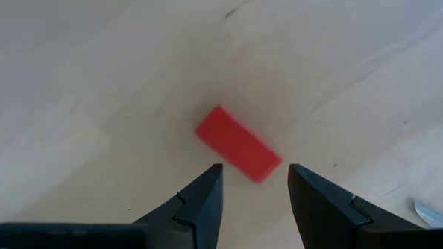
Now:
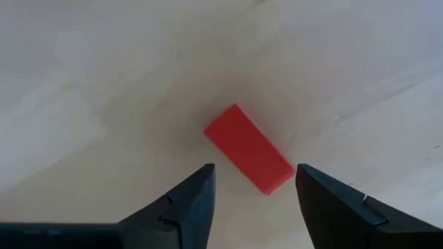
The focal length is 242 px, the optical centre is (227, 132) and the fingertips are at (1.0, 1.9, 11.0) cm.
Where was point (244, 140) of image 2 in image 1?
[230, 135]
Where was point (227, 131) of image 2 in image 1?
[215, 130]
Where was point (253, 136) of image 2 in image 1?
[237, 130]
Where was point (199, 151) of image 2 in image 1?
[192, 150]
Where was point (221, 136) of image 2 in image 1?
[210, 135]
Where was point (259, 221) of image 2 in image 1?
[253, 209]
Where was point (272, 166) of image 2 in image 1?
[260, 157]
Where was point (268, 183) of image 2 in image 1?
[257, 173]
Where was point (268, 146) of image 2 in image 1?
[254, 140]
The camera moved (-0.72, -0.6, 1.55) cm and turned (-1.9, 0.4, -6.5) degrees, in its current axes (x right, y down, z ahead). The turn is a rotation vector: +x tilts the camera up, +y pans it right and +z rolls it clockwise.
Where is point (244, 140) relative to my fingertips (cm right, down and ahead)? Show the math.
In image 1: (230, 135)
Lens distortion: small
With the camera's turn undone = (230, 135) rotated by (1.9, -0.4, 6.5) degrees = (228, 127)
Parallax in x = 228 − 244 = -16 px
Pixels from centre = 228 − 227 = 1 px
Depth = (focal length × move right − pixels from centre × move ahead) / parallax = (242 × (-0.72) − 1 × 1.55) / (-16) = (-174.24 − 1.55) / (-16) = -175.79 / (-16) = 11.0 cm
Right of the camera = (x − centre x) × depth / focal length = (244 − 227) × 11.0 / 242 = 0.8 cm
Down from the camera = (y − centre y) × depth / focal length = (140 − 132) × 11.0 / 242 = 0.4 cm
From the fingertips = (right, down, depth) − fingertips = (0.8, 0.4, 11.0) − (1.0, 1.9, 11.0) = (-0.2, -1.5, 0.0) cm
Between the fingers? maybe
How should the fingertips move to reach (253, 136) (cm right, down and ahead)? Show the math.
In image 1: (237, 130)
Lens distortion: small
With the camera's turn undone = (237, 130) rotated by (1.9, -0.4, 6.5) degrees = (236, 123)
Parallax in x = 236 − 253 = -17 px
Pixels from centre = 236 − 227 = 9 px
Depth = (focal length × move right − pixels from centre × move ahead) / parallax = (242 × (-0.72) − 9 × 1.55) / (-17) = (-174.24 − 13.95) / (-17) = -188.19 / (-17) = 11.1 cm
Right of the camera = (x − centre x) × depth / focal length = (253 − 227) × 11.1 / 242 = 1.2 cm
Down from the camera = (y − centre y) × depth / focal length = (136 − 132) × 11.1 / 242 = 0.2 cm
From the fingertips = (right, down, depth) − fingertips = (1.2, 0.2, 11.1) − (1.0, 1.9, 11.0) = (0.2, -1.7, 0.1) cm
Between the fingers? maybe
